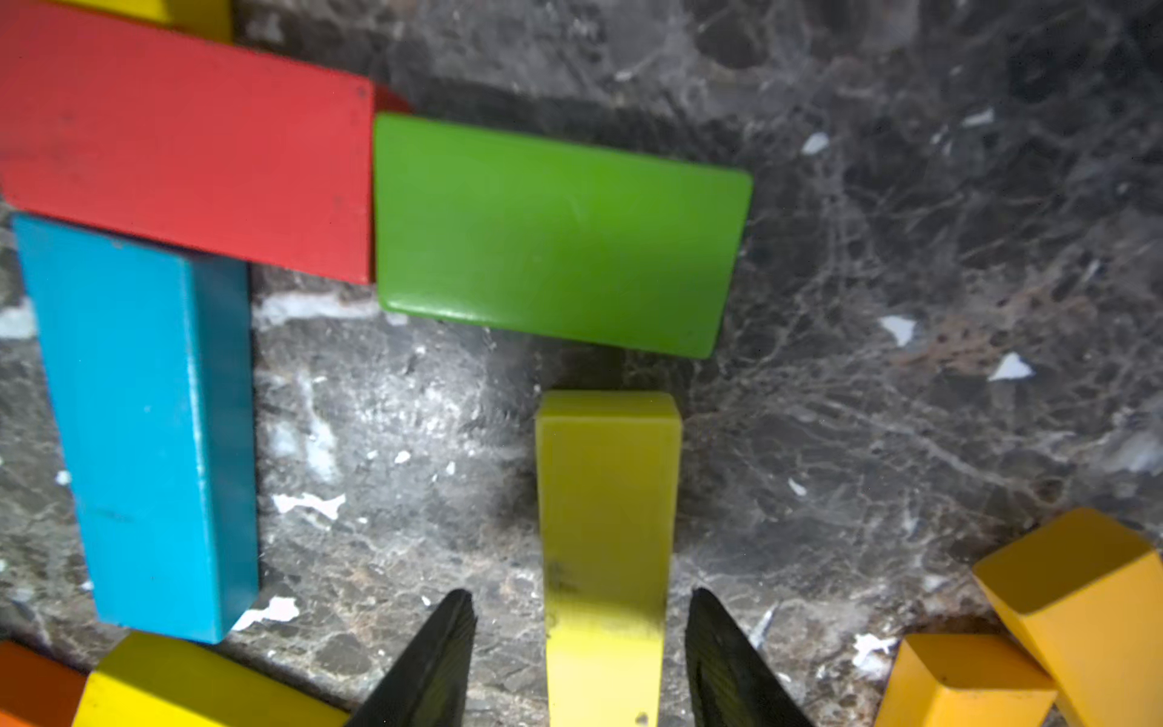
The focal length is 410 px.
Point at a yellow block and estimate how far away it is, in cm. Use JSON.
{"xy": [595, 601], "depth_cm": 8.7}
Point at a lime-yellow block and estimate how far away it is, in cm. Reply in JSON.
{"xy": [159, 683], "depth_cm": 11.2}
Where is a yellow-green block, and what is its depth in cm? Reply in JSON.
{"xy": [200, 26], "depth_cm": 6.6}
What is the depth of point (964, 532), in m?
0.104
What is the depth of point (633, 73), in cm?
7.4
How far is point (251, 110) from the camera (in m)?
0.063
